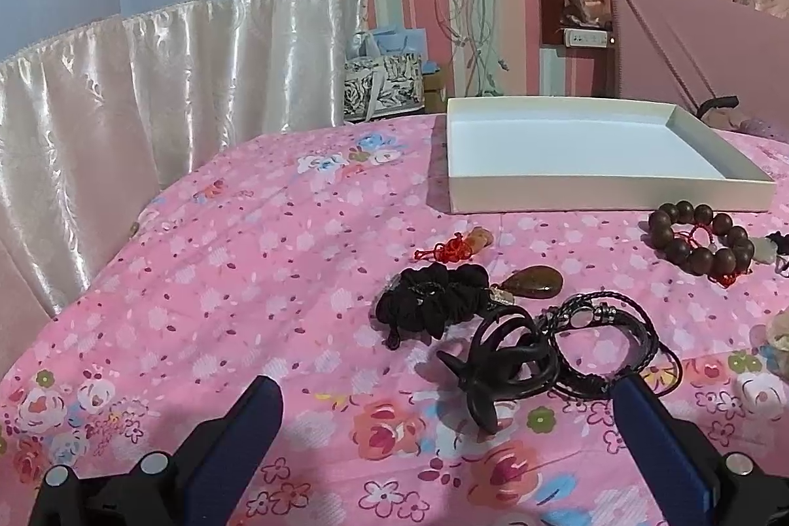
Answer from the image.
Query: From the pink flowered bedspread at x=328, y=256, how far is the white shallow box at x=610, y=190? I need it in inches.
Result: About 9.1 in
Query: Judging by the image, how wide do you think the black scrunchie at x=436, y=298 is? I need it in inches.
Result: About 2.7 in
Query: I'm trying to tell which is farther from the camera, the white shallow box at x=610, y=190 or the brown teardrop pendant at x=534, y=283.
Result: The white shallow box
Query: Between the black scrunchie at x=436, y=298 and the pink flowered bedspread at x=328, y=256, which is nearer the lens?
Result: The black scrunchie
